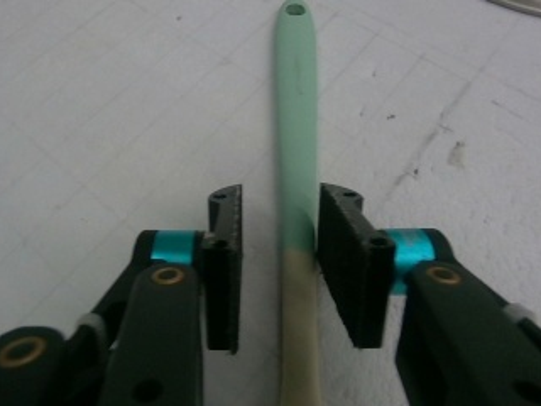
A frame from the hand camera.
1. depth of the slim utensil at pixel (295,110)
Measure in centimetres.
13.0 cm
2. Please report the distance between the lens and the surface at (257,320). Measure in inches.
4.0 in
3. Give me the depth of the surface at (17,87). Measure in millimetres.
131 mm
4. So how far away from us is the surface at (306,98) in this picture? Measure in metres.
0.132 m
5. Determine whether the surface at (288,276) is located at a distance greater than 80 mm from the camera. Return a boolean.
True
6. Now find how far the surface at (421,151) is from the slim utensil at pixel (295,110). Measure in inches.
1.7 in
